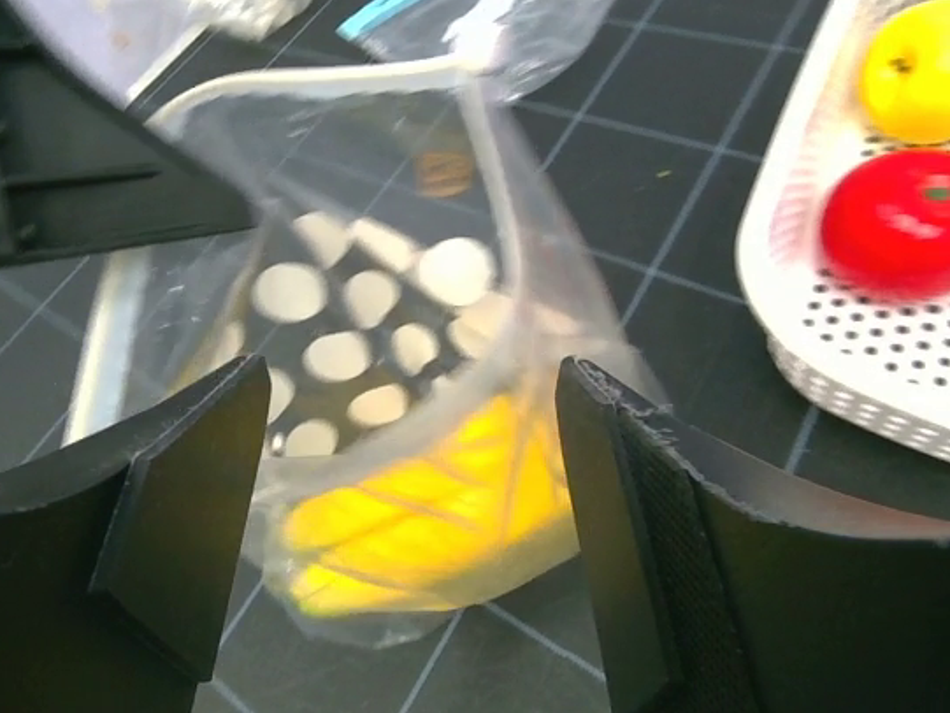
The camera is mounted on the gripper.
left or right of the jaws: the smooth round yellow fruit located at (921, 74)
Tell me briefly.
Right, that's it.
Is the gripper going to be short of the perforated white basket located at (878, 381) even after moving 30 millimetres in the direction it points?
yes
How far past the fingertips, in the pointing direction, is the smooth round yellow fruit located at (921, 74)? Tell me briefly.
About 252 millimetres, forward only.
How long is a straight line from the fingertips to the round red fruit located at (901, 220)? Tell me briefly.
About 294 millimetres straight-line.
